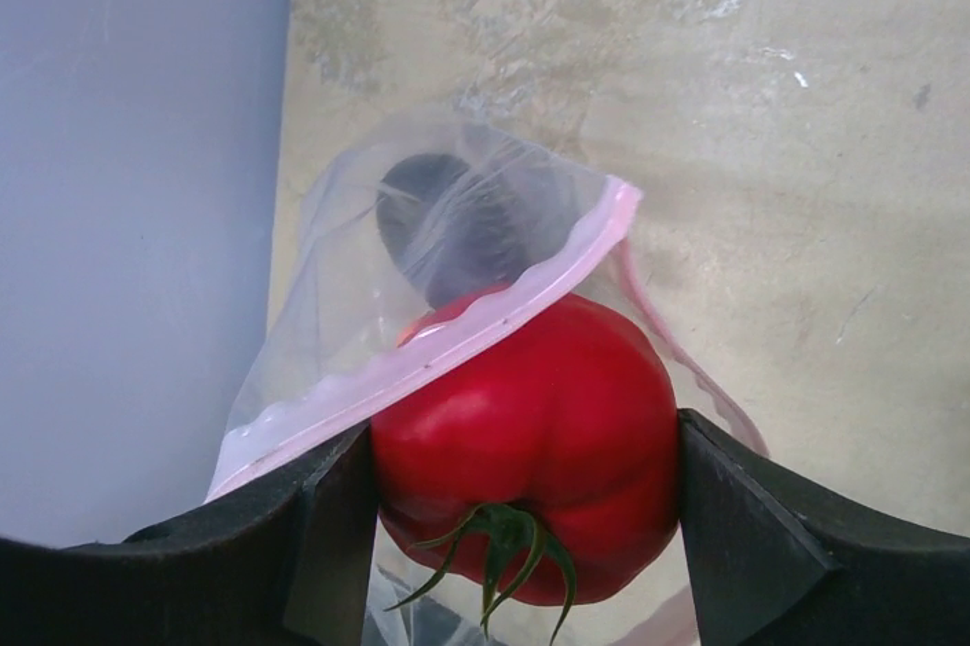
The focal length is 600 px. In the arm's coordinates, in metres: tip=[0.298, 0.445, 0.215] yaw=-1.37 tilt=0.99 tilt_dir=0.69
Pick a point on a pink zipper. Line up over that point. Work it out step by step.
Pink zipper: pixel (454, 348)
Spot straight below the gripper: (531, 429)
Offset right in the picture ≈ 0.009 m, ignoring height (the point only appears left of the landing spot because of the viewpoint)
Offset up in the picture ≈ 0.021 m
Picture right, in the arm's axes = (cos(yaw), sin(yaw)) = (cos(-1.37), sin(-1.37)) = (0.199, -0.980)
Picture up, in the arm's axes = (-sin(yaw), cos(yaw)) = (0.980, 0.199)
Move = offset right * picture right + offset up * picture up = 0.009 * (0.199, -0.980) + 0.021 * (0.980, 0.199) = (0.022, -0.005) m
Goal = tip + move = (0.298, 0.445) + (0.022, -0.005) = (0.320, 0.440) m
Length of the move = sqrt(0.022^2 + (-0.005)^2) = 0.023 m
Already lined up (within 0.02 m)? 0.023 >= 0.02, so no
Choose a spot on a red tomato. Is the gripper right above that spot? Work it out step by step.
Red tomato: pixel (529, 414)
Spot straight below the gripper: (531, 429)
Offset right in the picture ≈ 0.021 m
Offset up in the picture ≈ 0.009 m
Picture right, in the arm's axes = (cos(yaw), sin(yaw)) = (cos(-1.37), sin(-1.37)) = (0.199, -0.980)
Picture up, in the arm's axes = (-sin(yaw), cos(yaw)) = (0.980, 0.199)
Move = offset right * picture right + offset up * picture up = 0.021 * (0.199, -0.980) + 0.009 * (0.980, 0.199) = (0.013, -0.019) m
Goal = tip + move = (0.298, 0.445) + (0.013, -0.019) = (0.311, 0.426) m
Length of the move = sqrt(0.013^2 + (-0.019)^2) = 0.023 m
Lined up (within 0.02 m)? 0.023 >= 0.02, so no
